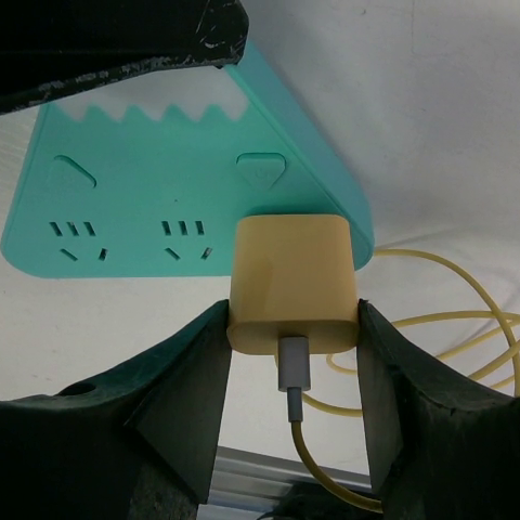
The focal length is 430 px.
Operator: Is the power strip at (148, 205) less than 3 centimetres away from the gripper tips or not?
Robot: No
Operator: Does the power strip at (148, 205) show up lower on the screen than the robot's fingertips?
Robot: No
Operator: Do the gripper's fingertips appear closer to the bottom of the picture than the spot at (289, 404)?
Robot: No
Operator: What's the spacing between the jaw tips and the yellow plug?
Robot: ~1.7 centimetres
